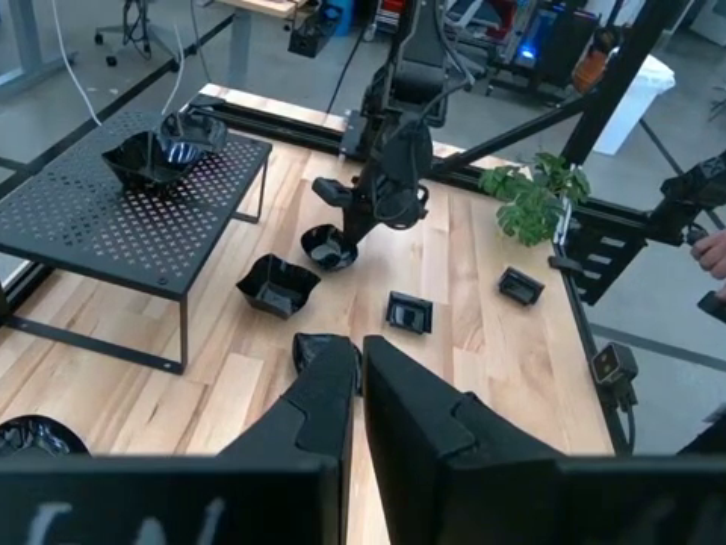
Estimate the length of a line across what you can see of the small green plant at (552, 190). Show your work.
Real size ≈ 16.3 cm
Edges: (497, 213), (584, 177)
Size in the image = √((584 - 497)² + (213 - 177)²) = 94 px
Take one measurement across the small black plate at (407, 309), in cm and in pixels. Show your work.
Real size ≈ 6.1 cm
Edges: (387, 307), (431, 319)
Size in the image = √((431 - 387)² + (319 - 307)²) = 46 px
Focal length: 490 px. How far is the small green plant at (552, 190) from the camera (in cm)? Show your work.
Depth = focal length × real size / size in the image = 490 × 16.3 / 94 = 85.0 cm
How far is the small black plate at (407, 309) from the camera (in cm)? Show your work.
Depth = focal length × real size / size in the image = 490 × 6.1 / 46 = 65.0 cm
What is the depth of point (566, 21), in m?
3.458
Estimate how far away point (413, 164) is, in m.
0.591
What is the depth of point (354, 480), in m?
0.483
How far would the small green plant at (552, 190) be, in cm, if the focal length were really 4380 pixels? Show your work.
Depth = focal length × real size / size in the image = 4380 × 16.3 / 94 = 759.5 cm
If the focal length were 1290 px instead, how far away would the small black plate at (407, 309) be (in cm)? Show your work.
Depth = focal length × real size / size in the image = 1290 × 6.1 / 46 = 171.1 cm
